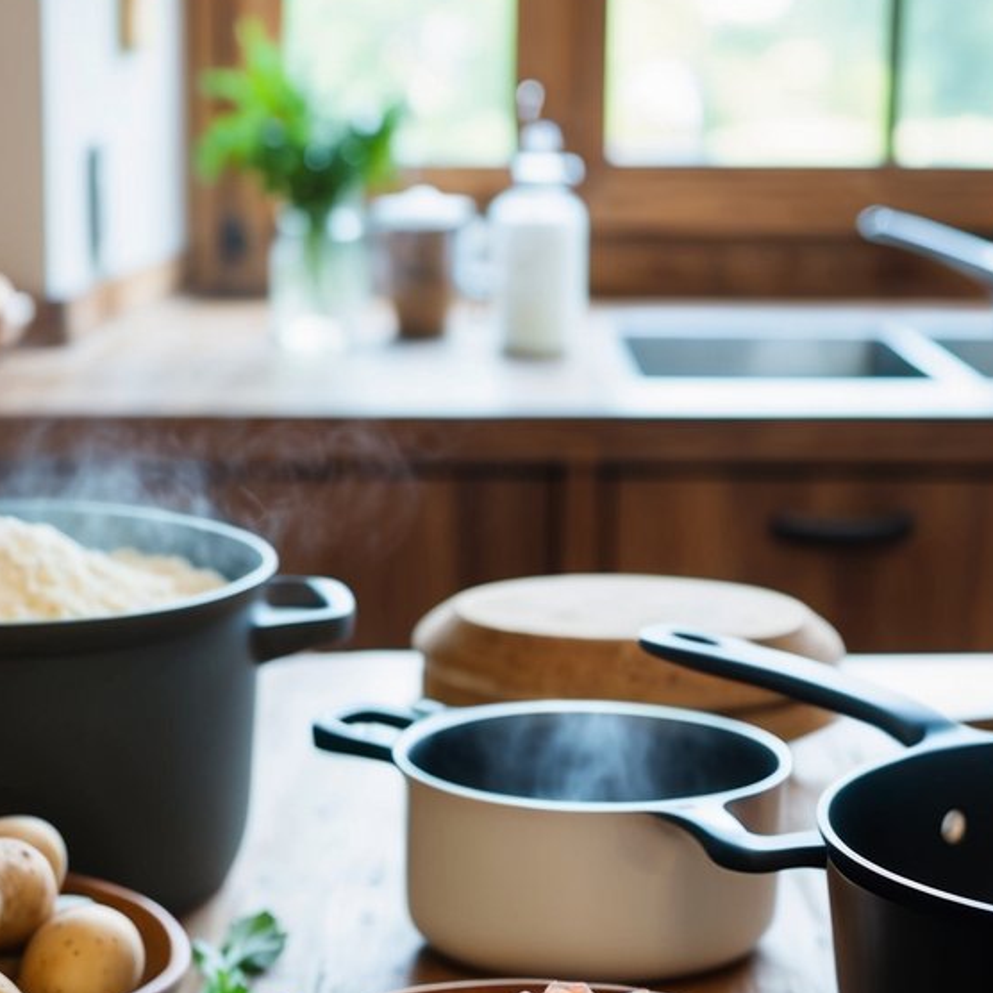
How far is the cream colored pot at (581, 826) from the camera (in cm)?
130.6
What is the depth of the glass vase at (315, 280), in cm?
340.8
